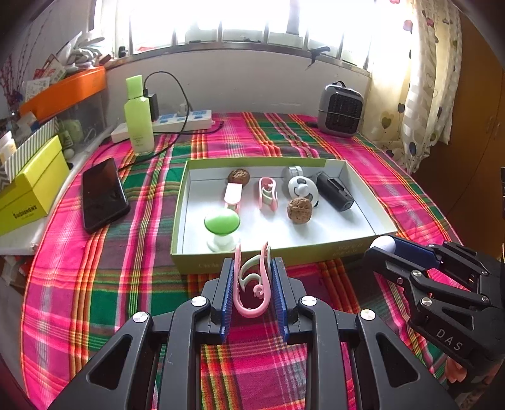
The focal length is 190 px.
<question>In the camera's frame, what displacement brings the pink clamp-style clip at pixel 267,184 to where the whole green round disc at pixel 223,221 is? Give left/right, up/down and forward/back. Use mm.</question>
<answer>46 mm to the left / 45 mm down / 73 mm back.</answer>
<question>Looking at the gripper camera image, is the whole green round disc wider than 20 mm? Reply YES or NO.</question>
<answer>YES.</answer>
